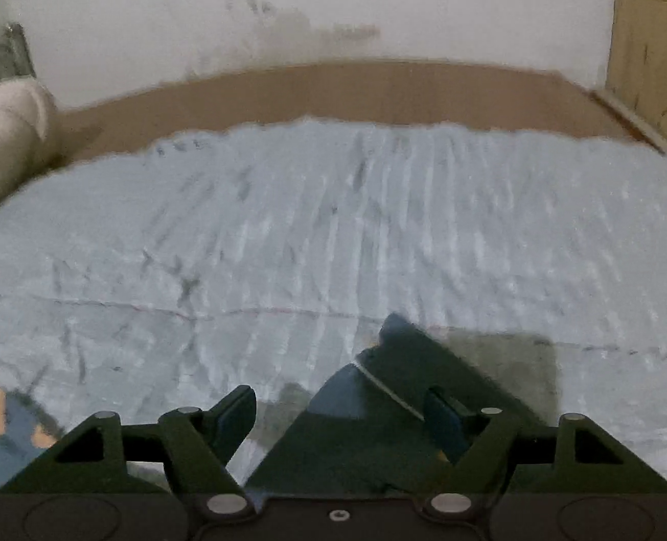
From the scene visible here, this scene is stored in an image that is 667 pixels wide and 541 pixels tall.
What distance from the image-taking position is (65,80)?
1174mm

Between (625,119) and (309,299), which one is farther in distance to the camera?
(625,119)

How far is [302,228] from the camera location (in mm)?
284

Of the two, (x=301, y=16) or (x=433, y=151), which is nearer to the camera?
(x=433, y=151)

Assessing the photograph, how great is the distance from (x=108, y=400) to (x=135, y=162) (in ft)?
1.227

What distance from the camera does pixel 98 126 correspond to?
906mm

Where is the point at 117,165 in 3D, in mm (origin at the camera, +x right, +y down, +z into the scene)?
(-307, -156, 470)

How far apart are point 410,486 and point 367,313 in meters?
0.105

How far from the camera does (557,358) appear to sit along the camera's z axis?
18.2 cm

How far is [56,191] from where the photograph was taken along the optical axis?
0.458m

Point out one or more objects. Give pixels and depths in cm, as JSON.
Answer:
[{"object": "pale blue ribbed bedspread", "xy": [336, 237], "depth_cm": 27.1}]

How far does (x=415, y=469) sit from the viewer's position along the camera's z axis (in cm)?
14.6

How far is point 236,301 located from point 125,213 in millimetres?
211

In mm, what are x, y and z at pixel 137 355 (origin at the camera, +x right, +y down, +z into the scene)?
(-129, 54, 223)

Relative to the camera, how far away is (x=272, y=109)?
2.315 ft

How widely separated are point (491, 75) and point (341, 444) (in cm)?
97.0

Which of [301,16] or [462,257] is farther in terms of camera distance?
[301,16]

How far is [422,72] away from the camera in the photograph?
84.5 centimetres
